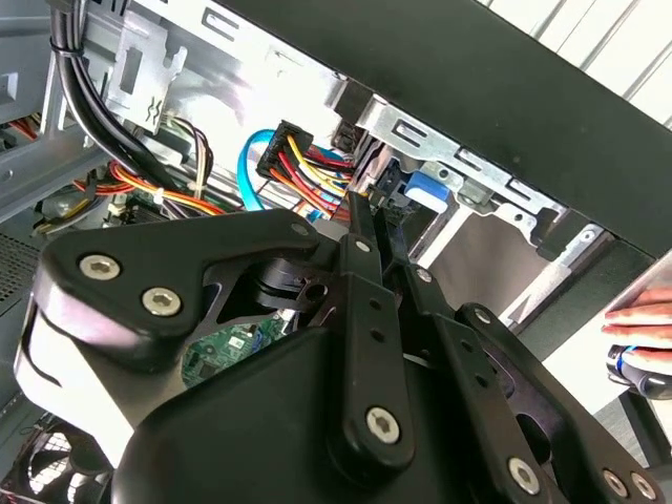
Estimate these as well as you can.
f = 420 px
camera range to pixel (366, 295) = 9 centimetres
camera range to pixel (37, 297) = 7 centimetres
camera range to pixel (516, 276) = 19 centimetres
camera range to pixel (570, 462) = 8 centimetres
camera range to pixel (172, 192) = 23 centimetres
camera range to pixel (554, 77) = 12 centimetres
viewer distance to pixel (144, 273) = 7 centimetres
